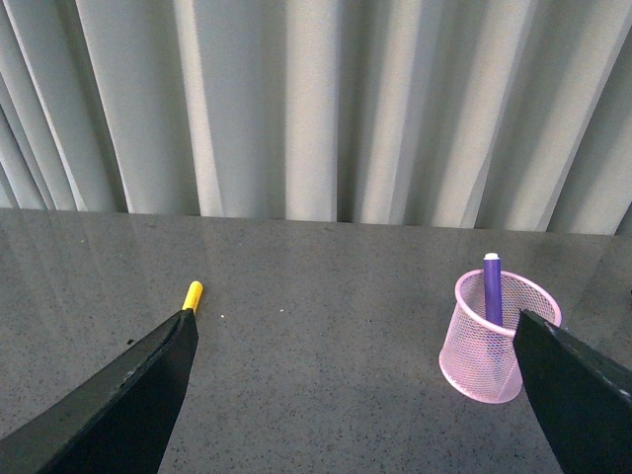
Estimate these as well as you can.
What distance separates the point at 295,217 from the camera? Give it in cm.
Maybe 67.3 centimetres.
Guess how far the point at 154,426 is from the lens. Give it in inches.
Roughly 3.1 inches from the viewpoint.
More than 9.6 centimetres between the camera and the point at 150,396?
No.
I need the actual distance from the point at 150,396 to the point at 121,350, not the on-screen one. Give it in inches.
Around 15.1 inches.
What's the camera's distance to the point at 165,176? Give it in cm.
Close to 65.0 centimetres.
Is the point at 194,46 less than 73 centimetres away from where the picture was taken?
Yes.
